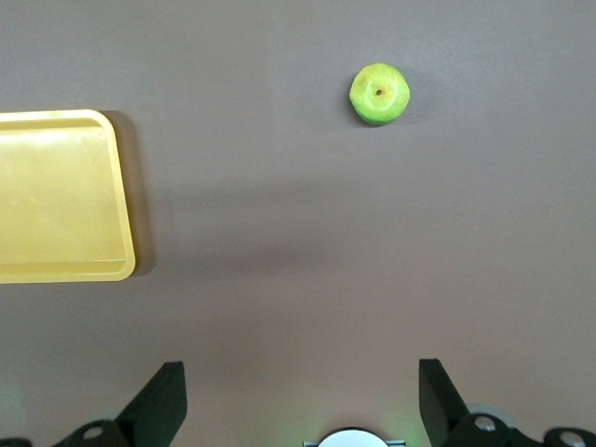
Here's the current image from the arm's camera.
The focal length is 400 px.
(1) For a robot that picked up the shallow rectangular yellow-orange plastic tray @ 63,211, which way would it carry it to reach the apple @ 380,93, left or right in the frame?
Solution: right
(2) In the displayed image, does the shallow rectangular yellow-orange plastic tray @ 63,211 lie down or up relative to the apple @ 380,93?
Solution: down
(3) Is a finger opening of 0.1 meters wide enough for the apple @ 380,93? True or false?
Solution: true
